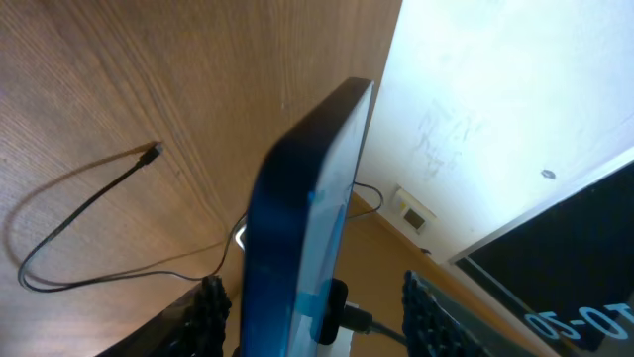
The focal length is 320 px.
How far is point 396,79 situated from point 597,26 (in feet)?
1.023

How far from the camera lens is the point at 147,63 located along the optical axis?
0.861 ft

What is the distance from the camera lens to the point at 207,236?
545mm

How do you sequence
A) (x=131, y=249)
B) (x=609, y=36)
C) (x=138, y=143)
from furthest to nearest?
(x=131, y=249), (x=609, y=36), (x=138, y=143)

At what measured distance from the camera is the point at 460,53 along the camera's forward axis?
481 millimetres

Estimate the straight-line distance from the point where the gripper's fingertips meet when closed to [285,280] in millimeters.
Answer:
56

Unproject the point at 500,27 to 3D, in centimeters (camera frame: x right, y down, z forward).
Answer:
(23.8, -19.7, 41.3)

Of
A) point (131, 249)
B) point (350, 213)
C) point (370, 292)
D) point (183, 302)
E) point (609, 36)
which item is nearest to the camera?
point (183, 302)

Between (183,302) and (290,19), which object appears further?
(290,19)

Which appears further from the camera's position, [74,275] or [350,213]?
[350,213]

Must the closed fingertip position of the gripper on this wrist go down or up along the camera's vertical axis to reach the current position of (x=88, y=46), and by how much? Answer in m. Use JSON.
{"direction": "up", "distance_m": 0.127}

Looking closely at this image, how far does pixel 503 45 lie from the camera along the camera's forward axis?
426mm

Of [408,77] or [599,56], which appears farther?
[408,77]

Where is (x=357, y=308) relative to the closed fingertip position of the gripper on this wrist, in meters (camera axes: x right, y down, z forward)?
(0.029, 0.058, 0.132)

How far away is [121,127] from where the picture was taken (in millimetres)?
284

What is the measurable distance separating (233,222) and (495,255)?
0.604 meters

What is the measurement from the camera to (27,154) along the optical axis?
0.791ft

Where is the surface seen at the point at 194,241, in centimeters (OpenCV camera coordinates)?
(-20.2, 10.2, 52.7)

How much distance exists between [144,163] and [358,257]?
76.8cm

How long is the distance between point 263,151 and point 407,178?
17.53 inches

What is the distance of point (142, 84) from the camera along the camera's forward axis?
0.272 metres

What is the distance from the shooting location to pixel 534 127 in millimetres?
470

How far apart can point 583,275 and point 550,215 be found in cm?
15.0

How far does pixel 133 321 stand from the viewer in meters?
0.561

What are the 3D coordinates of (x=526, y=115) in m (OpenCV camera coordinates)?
(0.306, -0.093, 0.467)

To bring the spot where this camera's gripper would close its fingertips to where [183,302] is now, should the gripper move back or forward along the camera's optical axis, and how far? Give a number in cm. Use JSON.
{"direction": "back", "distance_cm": 2.1}

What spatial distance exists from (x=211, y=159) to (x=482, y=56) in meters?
0.404
